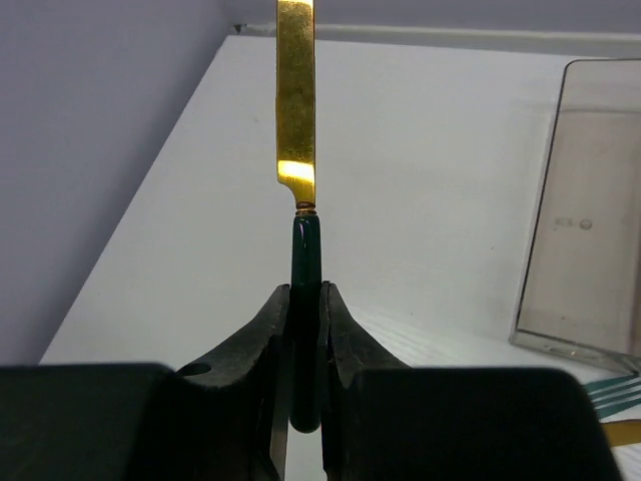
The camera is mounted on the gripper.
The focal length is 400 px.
The depth at the spot at <185, 81> is 56.9cm.
The distance between the lens and the spot at <565, 285> is 30.6cm.
The spot at <610, 235> is at a depth of 30.8cm.
The spot at <156, 39> sits 51.5cm from the camera.
In the comparison between the spot at <374, 361> and the spot at <220, 71>, the closer to the camera is the spot at <374, 361>.
